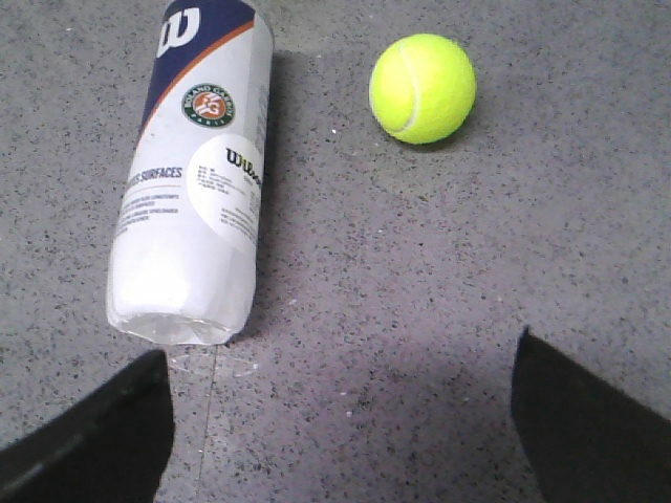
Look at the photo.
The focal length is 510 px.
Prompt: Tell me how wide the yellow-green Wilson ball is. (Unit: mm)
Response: 66

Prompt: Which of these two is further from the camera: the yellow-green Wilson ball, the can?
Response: yellow-green Wilson ball

